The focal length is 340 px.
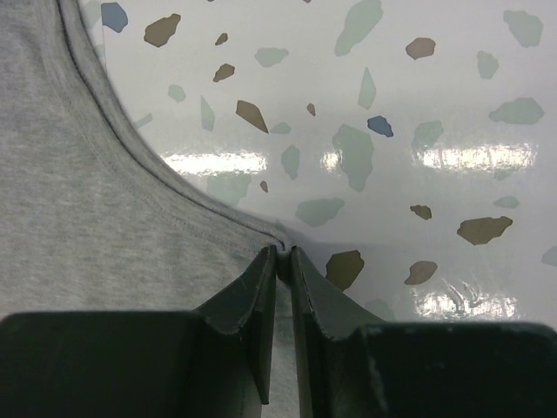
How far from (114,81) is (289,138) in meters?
0.09

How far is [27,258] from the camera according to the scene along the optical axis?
18.4 centimetres

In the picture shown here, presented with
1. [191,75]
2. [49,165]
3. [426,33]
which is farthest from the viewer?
[49,165]

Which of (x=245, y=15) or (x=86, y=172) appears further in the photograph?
(x=86, y=172)

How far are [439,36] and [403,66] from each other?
0.63 inches

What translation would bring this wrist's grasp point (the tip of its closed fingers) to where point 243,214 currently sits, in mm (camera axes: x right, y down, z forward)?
(-18, -18, 5)

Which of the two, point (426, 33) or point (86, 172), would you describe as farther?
point (86, 172)

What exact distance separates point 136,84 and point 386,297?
5.83 inches

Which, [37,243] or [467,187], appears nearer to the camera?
[467,187]

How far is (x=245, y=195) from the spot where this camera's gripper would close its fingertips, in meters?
0.03

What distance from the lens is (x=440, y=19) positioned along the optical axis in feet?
0.41

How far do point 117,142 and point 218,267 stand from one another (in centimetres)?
7.7

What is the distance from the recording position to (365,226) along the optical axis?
0.470ft

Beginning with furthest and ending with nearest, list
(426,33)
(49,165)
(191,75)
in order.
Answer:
(49,165), (191,75), (426,33)

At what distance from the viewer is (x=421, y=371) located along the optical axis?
0.03m

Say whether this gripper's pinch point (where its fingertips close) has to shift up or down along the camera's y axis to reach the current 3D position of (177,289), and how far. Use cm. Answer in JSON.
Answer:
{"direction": "down", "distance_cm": 1.9}

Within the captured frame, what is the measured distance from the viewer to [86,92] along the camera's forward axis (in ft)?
0.53

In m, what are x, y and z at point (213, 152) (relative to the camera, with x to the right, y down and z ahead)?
(-0.032, -0.028, 0.154)

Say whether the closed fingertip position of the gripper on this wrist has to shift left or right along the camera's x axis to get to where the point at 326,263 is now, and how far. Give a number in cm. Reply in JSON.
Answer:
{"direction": "right", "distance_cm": 1.9}

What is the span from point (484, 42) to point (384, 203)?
69 millimetres

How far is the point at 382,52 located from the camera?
132 millimetres

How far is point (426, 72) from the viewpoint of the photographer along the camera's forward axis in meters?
0.13

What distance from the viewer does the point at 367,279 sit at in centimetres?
14.6

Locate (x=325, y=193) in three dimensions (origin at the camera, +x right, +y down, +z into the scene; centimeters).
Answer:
(1.7, -0.9, 14.5)

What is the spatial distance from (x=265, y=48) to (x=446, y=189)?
9.3cm

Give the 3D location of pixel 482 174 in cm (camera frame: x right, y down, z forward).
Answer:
(7.6, -1.5, 13.0)

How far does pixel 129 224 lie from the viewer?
168 millimetres
